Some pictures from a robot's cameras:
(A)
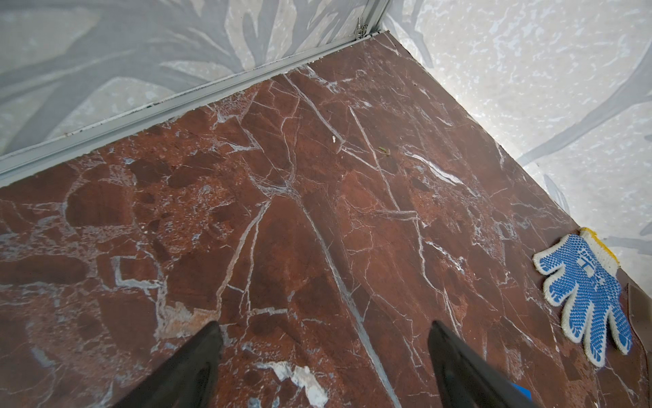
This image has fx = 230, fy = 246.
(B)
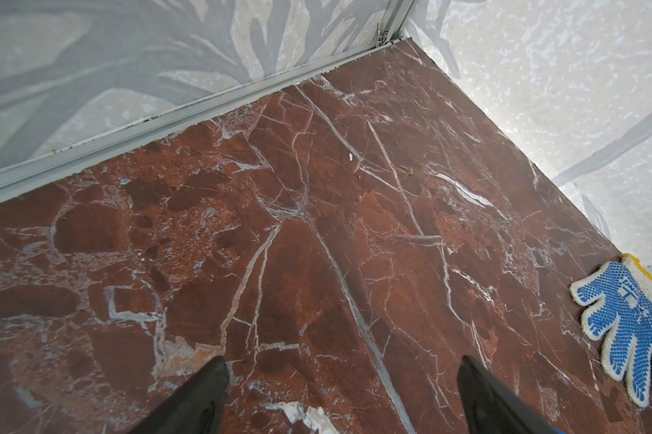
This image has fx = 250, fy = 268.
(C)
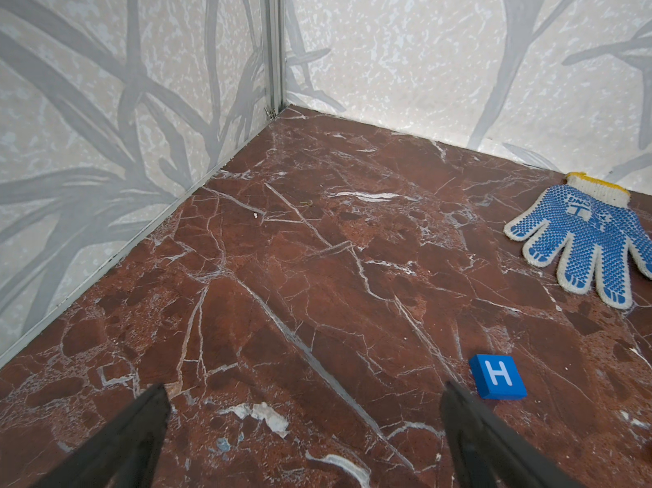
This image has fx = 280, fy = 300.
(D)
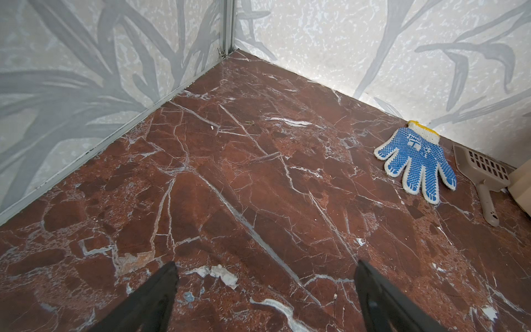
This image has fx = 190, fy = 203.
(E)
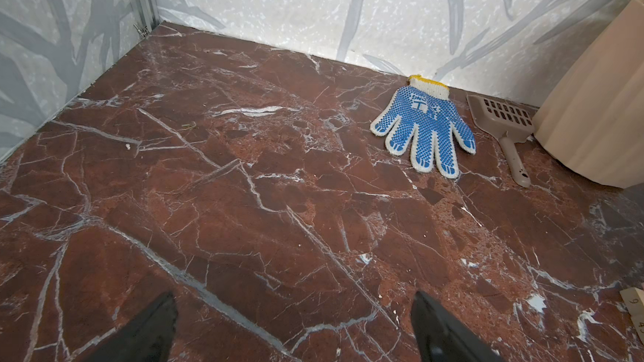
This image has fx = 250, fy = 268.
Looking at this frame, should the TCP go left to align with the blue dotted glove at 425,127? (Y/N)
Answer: N
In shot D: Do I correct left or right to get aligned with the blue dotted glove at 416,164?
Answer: Right
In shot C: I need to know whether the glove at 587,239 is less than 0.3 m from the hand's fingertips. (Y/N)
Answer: N
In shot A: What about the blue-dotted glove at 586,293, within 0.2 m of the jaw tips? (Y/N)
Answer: N
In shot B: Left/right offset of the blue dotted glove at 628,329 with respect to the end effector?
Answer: Right: 0.364 m
